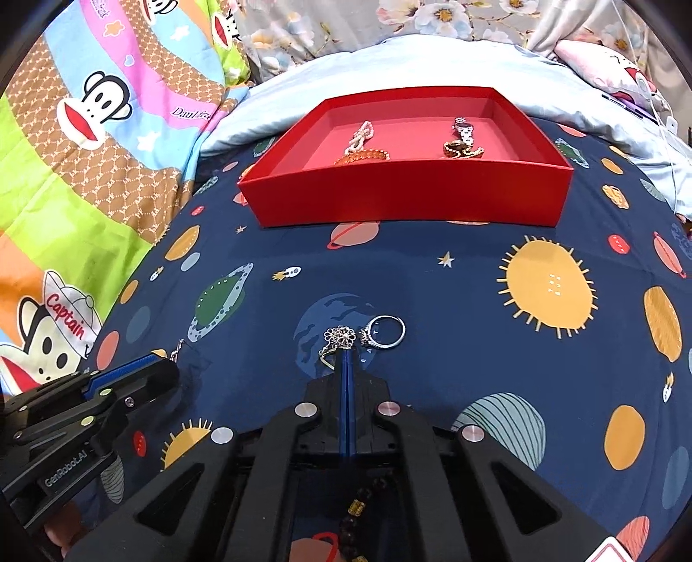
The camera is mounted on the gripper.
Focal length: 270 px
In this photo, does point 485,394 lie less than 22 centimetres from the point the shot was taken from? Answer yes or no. Yes
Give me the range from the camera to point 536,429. 8.8 centimetres
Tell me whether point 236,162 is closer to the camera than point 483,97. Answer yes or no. No
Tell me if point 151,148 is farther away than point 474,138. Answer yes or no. Yes
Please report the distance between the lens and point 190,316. 18.5 centimetres
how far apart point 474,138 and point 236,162 35.6 centimetres
